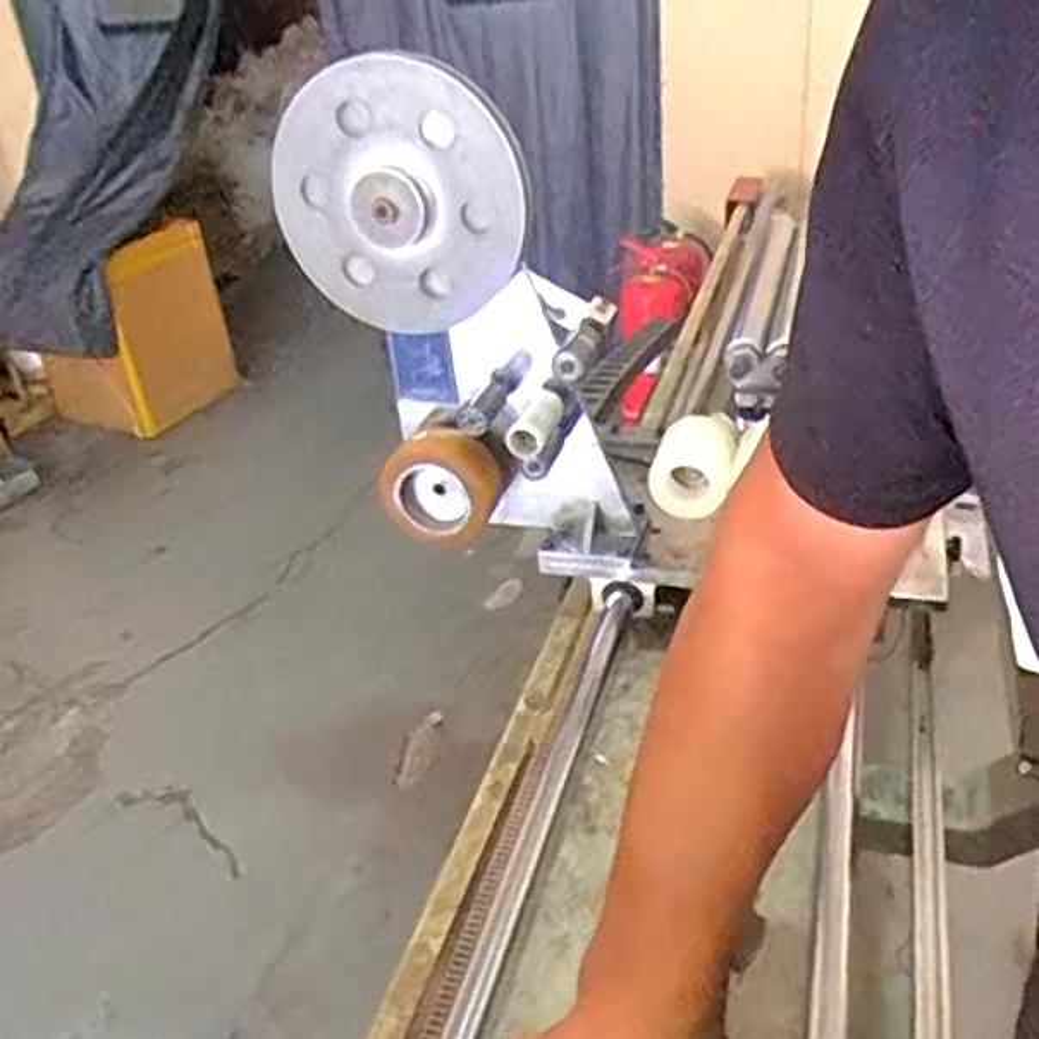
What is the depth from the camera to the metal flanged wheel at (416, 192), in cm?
87.2
